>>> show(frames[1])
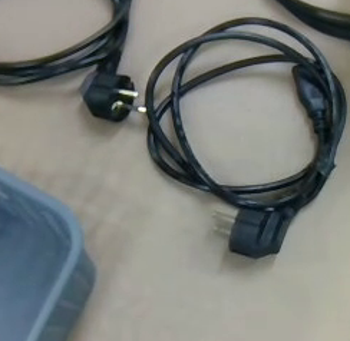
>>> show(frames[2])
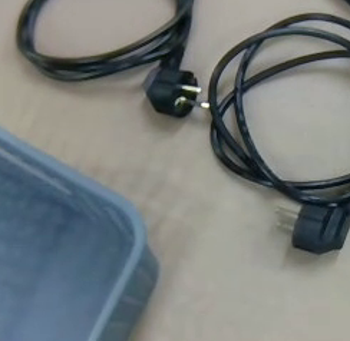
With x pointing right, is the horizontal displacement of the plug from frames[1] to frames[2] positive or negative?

positive

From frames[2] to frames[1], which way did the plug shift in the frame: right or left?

left

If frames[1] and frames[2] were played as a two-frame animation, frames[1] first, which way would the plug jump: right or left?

right

